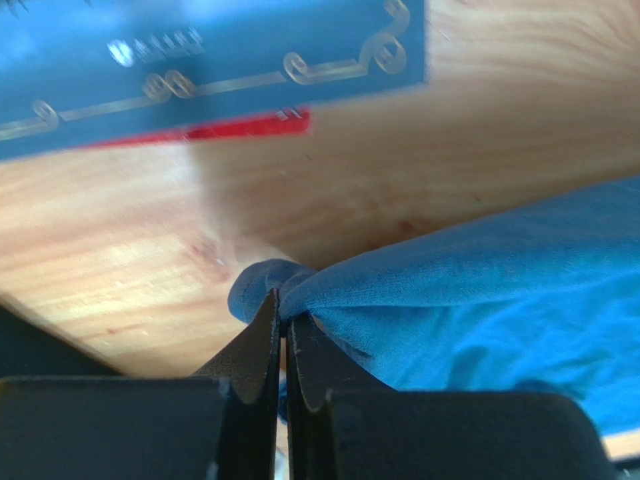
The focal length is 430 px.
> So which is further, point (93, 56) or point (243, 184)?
Point (243, 184), I'd say.
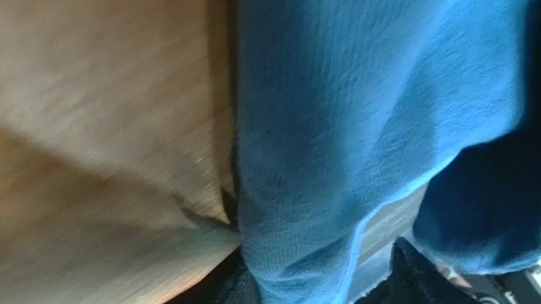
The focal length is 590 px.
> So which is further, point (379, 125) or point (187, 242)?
Point (187, 242), I'd say.
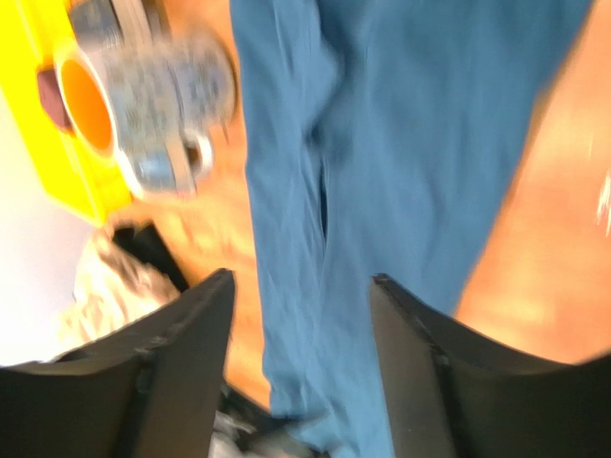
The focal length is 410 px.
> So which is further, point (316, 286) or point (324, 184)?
Point (316, 286), I'd say.
